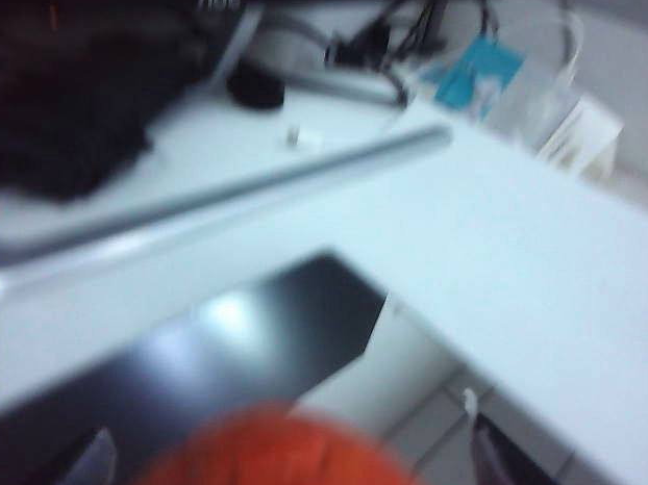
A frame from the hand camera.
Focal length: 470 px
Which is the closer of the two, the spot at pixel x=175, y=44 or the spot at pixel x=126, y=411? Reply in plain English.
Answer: The spot at pixel x=126, y=411, I think.
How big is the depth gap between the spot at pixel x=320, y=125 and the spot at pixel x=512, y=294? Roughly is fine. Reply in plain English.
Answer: Something like 4 inches.
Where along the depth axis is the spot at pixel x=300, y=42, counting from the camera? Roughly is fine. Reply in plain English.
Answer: 19 inches, roughly.
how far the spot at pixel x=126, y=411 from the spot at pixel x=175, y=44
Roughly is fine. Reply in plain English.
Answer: About 9 inches apart.
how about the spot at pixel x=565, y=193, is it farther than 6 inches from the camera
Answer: yes
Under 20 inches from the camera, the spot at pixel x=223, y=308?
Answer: yes
